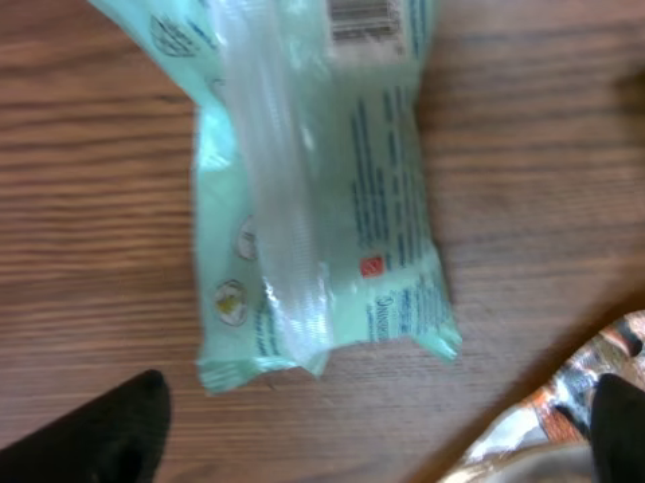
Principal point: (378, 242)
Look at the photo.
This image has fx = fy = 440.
Input: How far and in which direction is the barcode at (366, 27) from the gripper's fingertips? Give it as x, y, z in cm using camera axes x right, y down, z forward.
Output: -0.1, -7.5, -1.2
